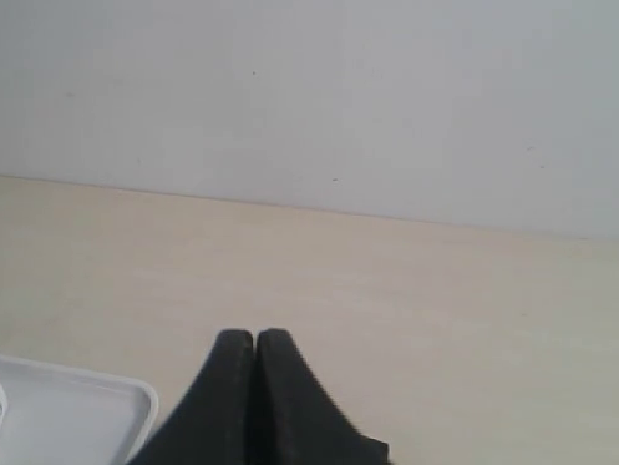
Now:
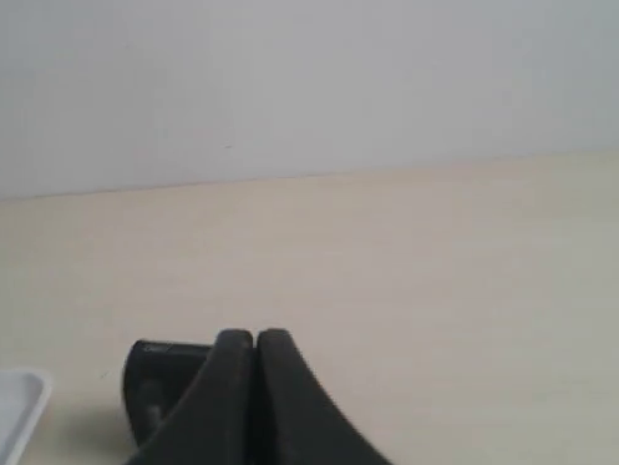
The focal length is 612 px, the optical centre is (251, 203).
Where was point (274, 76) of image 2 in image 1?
[400, 120]
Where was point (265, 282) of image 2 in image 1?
[362, 333]
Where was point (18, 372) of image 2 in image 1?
[130, 381]
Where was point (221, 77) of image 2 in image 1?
[346, 113]
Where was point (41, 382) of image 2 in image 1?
[150, 398]
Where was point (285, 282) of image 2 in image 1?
[382, 337]
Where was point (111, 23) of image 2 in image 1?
[250, 47]
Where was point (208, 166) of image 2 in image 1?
[317, 191]
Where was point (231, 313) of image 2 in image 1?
[326, 360]
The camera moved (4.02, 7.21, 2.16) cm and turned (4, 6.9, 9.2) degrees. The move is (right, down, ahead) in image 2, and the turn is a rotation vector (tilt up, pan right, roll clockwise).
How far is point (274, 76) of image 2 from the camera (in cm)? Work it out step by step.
In image 1: (400, 120)
Lens distortion: small
With the camera's turn undone = (400, 120) rotated by (-4, -6.9, -9.2) degrees = (312, 148)
Shift in y = 148 - 76 = 72 px
Pixels from centre = 148 - 203 = -55 px
Depth = (focal length * move down - pixels from centre * move ahead) / shift = (612 * 7.21 - (-55) * 2.16) / 72 = (4412.52 - (-118.8)) / 72 = 4531.32 / 72 = 62.9 cm
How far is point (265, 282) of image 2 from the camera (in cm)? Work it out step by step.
In image 1: (362, 333)
Lens distortion: small
With the camera's turn undone = (362, 333) rotated by (-4, -6.9, -9.2) degrees = (311, 362)
Shift in y = 362 - 282 = 80 px
Pixels from centre = 362 - 203 = 159 px
Depth = (focal length * move down - pixels from centre * move ahead) / shift = (612 * 7.21 - 159 * 2.16) / 80 = (4412.52 - 343.44) / 80 = 4069.08 / 80 = 50.9 cm
